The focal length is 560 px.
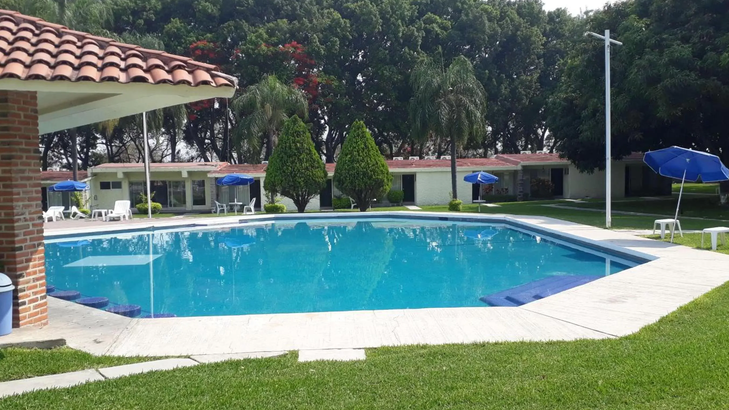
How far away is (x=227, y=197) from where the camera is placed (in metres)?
31.4

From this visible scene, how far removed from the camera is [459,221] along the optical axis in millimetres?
22402

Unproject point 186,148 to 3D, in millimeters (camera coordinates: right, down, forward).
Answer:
(-15110, -4793, 47448)

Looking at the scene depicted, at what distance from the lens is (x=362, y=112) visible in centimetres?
3639

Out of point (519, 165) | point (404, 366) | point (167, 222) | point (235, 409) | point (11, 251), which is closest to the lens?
point (235, 409)

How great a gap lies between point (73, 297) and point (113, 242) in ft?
30.9

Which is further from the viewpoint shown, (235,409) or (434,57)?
(434,57)

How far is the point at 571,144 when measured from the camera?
1052 inches

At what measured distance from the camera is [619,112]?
2105 centimetres

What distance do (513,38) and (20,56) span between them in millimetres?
36558

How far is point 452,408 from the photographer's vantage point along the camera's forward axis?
3572mm

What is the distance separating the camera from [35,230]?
5834mm

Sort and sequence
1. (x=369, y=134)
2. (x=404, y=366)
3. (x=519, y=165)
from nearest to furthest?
(x=404, y=366) → (x=369, y=134) → (x=519, y=165)

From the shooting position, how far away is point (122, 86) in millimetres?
4975

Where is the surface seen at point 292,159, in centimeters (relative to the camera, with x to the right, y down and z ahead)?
(-326, -206, 2546)

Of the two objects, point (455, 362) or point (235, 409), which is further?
point (455, 362)

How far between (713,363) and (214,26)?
1486 inches

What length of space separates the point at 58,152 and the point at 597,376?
154 feet

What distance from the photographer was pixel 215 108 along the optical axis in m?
39.1

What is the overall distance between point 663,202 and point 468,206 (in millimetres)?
9273

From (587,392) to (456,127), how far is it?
23685 mm

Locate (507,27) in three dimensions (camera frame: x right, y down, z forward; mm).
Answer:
(9454, -11759, 37286)

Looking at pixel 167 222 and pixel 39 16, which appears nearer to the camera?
pixel 167 222
